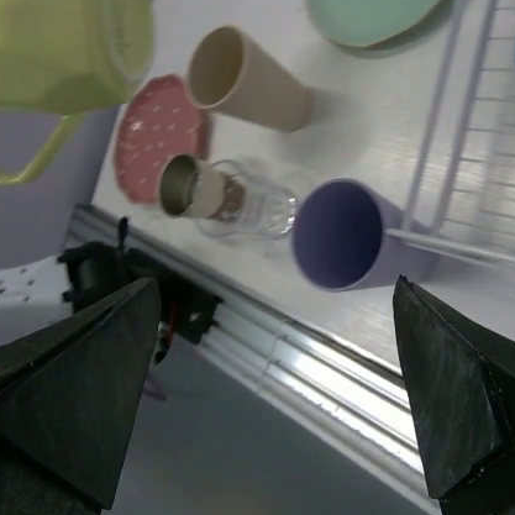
Pulled directly away from the camera, would the yellow cup located at (36, 21) lead the way ahead of the tan cup located at (252, 83)?
(A) no (B) yes
(A) no
Moving the yellow cup located at (36, 21) and the tan cup located at (252, 83) only sideways so that one eclipses the other as seen from the camera, which gets eclipsed, the tan cup located at (252, 83) or the yellow cup located at (36, 21)?
(A) the yellow cup (B) the tan cup
(B) the tan cup
To line up the gripper with the yellow cup located at (36, 21), which way, right or left, should the gripper be moved in the camera's view?
(A) right (B) left
(B) left
Camera's view: is leftward or rightward the way to push the tan cup located at (252, 83) so it ends up touching the yellow cup located at (36, 21)?
(A) rightward (B) leftward
(B) leftward
